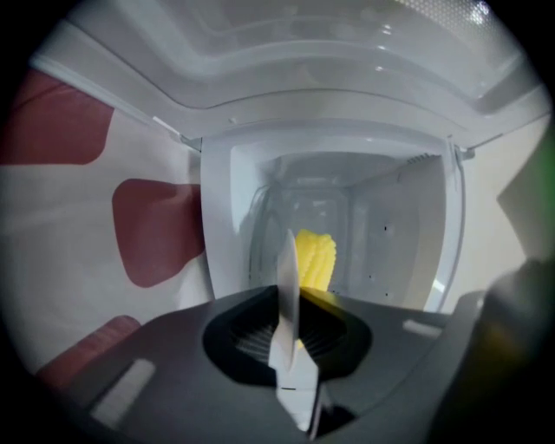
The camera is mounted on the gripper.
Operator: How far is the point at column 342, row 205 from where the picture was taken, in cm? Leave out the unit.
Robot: 31.4
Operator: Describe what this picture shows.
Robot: A gripper holds a yellow ridged object in front of the open, pale interior of what looks like a microwave or similar appliance.
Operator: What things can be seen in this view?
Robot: An open white appliance, a yellow ridged object, gripper jaws, patterned fabric
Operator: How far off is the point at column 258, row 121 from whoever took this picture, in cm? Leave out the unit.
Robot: 6.5
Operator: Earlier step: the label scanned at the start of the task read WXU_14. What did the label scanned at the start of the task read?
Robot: The label read WXU_14.
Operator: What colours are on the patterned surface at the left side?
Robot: Dark red and white
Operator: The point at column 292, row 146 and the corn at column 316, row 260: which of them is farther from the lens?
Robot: corn at column 316, row 260
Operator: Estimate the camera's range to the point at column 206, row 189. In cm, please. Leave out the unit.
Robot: 8.9
